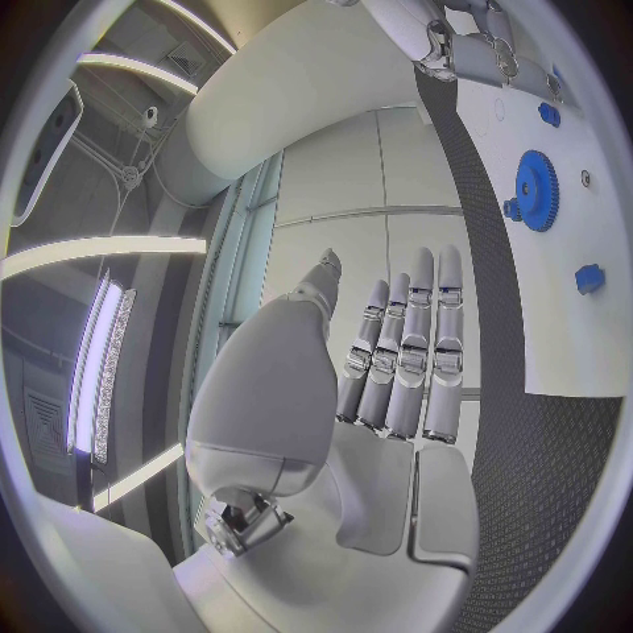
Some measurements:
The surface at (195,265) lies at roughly 154 centimeters from the camera.
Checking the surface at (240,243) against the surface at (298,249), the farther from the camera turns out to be the surface at (240,243).
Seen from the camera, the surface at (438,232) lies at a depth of 75 centimeters.
